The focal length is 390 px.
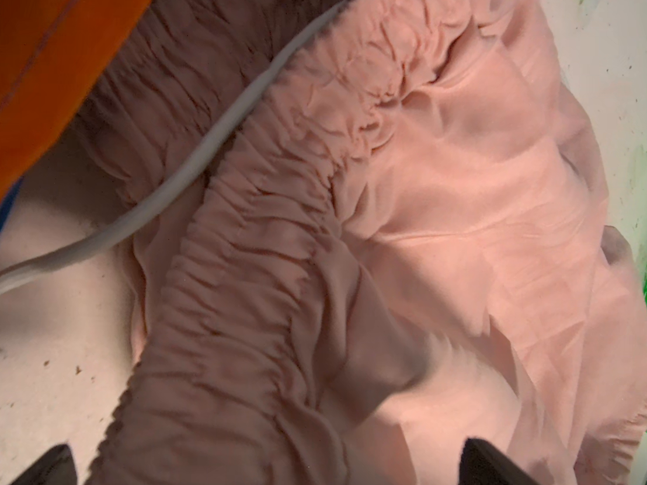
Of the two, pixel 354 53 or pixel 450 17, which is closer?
pixel 354 53

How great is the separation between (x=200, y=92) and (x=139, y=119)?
1.8 cm

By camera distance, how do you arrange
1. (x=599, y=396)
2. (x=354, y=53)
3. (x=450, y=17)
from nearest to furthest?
(x=354, y=53) → (x=450, y=17) → (x=599, y=396)

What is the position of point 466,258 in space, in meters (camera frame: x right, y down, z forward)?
(0.057, 0.006, 0.171)

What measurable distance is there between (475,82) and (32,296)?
0.153m

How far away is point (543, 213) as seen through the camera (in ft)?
0.620

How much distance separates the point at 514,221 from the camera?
0.182 m

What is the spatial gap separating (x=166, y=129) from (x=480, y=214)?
11.9cm

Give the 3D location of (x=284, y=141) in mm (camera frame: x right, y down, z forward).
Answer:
(-10, -22, 93)

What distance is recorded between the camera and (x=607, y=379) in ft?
1.094

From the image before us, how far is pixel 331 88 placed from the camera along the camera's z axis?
0.318 ft

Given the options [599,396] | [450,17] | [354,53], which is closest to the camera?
[354,53]

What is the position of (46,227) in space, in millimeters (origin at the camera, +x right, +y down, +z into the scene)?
(-81, -4, 104)

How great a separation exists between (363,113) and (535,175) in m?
0.098

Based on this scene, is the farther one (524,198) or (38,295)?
(524,198)

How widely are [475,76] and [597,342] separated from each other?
0.255 meters

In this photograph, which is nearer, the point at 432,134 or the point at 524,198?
the point at 432,134

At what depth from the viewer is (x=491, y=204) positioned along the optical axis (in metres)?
0.161

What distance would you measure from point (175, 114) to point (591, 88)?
1.134ft

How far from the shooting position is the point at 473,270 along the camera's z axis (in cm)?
17.6

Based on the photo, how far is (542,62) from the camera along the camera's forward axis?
0.570 ft

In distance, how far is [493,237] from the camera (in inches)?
7.16

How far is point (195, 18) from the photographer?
10.7cm
